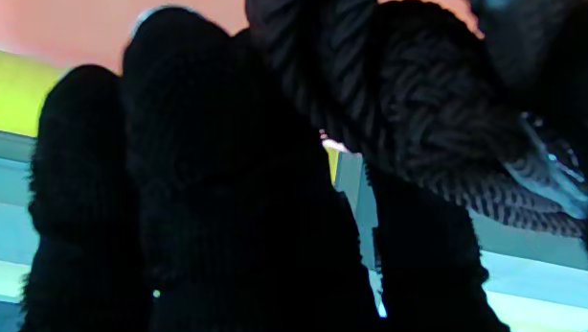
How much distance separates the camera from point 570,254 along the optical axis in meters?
0.440

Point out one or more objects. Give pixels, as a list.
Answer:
- dark braided belt (385, 104)

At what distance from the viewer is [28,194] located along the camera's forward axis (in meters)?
0.384

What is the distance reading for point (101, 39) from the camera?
5.11 inches

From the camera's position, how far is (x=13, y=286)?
0.368 metres
